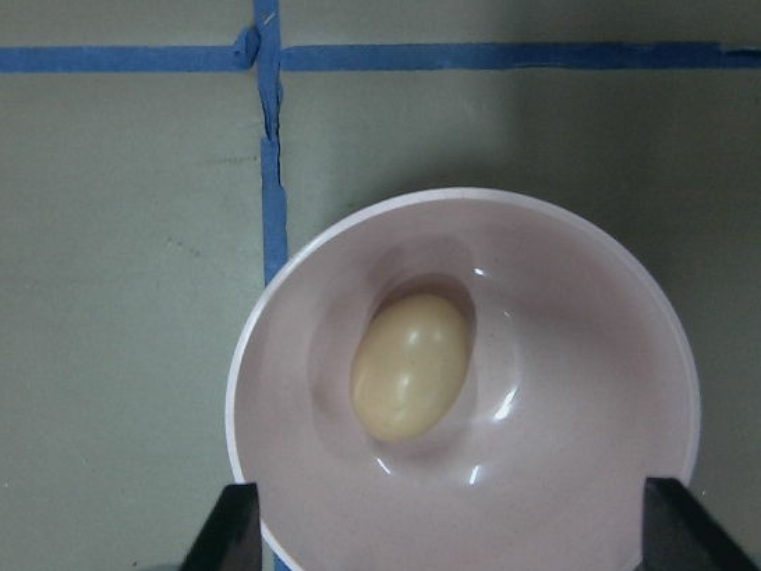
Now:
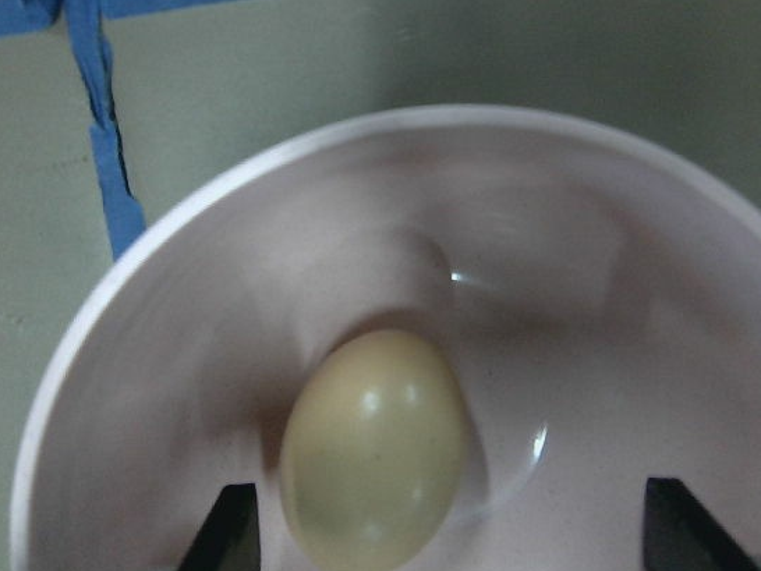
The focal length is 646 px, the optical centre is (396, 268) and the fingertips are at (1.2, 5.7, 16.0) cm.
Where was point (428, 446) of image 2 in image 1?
[443, 367]
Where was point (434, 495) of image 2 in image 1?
[442, 396]
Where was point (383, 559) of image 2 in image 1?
[407, 433]
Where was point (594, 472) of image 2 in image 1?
[546, 410]
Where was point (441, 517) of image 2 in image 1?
[443, 414]
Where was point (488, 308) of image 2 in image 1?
[495, 294]
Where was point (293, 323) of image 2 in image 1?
[375, 283]
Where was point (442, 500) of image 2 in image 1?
[446, 402]
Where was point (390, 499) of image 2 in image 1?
[414, 391]
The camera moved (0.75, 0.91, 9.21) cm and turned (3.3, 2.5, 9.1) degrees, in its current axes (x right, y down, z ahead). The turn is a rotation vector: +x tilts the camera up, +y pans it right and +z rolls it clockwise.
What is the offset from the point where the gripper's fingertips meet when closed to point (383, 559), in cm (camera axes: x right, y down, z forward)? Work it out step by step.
Match in image 1: (407, 433)
Lens distortion: small
Without the rotation = (407, 433) rotated by (-3.3, -2.5, -9.1) degrees = (408, 471)
Disparity in y = 471 − 559 = -88 px
Pixels from centre = 471 − 268 = 203 px
Depth = (focal length × move down − pixels from centre × move ahead) / disparity = (646 × 0.91 − 203 × 9.21) / (-88) = (587.86 − 1869.63) / (-88) = -1281.77 / (-88) = 14.6 cm
Right of the camera = (x − centre x) × depth / focal length = (383 − 396) × 14.6 / 646 = -0.3 cm
Down from the camera = (y − centre y) × depth / focal length = (559 − 268) × 14.6 / 646 = 6.6 cm
From the fingertips = (right, down, depth) − fingertips = (-0.3, 6.6, 14.6) − (1.2, 5.7, 16.0) = (-1.5, 0.9, -1.4) cm
Would closing now pinch that exact spot? yes
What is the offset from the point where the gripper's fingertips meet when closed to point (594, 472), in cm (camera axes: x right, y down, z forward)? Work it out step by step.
Match in image 1: (546, 410)
Lens distortion: small
Without the rotation = (546, 410) rotated by (-3.3, -2.5, -9.1) degrees = (542, 424)
Disparity in x = 542 − 594 = -52 px
Pixels from centre = 542 − 396 = 146 px
Depth = (focal length × move right − pixels from centre × move ahead) / disparity = (646 × 0.75 − 146 × 9.21) / (-52) = (484.5 − 1344.66) / (-52) = -860.16 / (-52) = 16.5 cm
Right of the camera = (x − centre x) × depth / focal length = (594 − 396) × 16.5 / 646 = 5.1 cm
Down from the camera = (y − centre y) × depth / focal length = (472 − 268) × 16.5 / 646 = 5.2 cm
From the fingertips = (right, down, depth) − fingertips = (5.1, 5.2, 16.5) − (1.2, 5.7, 16.0) = (3.9, -0.5, 0.5) cm
Would closing now pinch that exact spot? maybe
